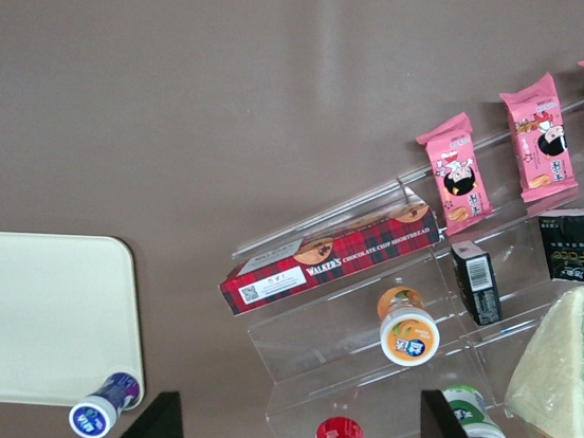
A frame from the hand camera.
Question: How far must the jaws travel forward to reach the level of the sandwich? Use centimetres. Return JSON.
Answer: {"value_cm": 17.0}

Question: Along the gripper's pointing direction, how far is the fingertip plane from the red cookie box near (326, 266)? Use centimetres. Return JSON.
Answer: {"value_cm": 27.9}

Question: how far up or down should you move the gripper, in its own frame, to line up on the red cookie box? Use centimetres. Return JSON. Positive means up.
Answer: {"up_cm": 0.6}

